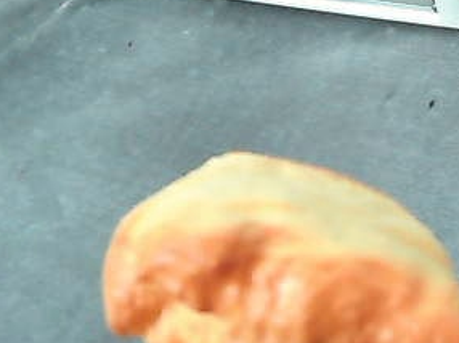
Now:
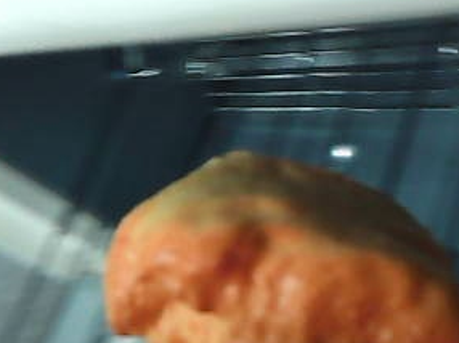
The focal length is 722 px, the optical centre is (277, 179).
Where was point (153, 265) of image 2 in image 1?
moved
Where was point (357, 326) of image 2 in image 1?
moved
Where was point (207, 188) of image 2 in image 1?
moved
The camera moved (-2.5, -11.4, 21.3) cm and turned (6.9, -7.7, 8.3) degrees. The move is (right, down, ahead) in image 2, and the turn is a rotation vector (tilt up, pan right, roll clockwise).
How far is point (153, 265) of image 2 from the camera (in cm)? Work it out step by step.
Match in image 1: it moved, so can't triangulate
Estimated depth ≈ 8.1 cm
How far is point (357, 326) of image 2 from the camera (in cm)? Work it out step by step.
Match in image 1: it moved, so can't triangulate
Estimated depth ≈ 7.7 cm
